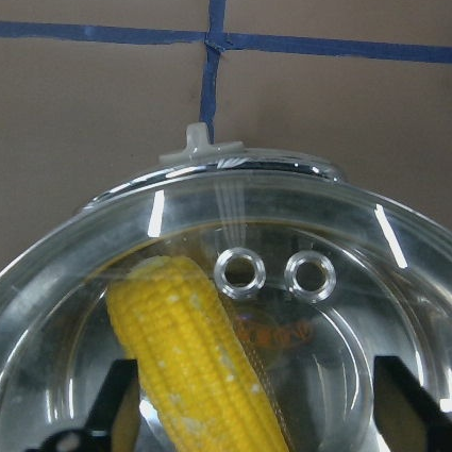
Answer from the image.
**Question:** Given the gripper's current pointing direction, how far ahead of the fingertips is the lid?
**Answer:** 0.09 m

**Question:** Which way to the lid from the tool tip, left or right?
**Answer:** Right

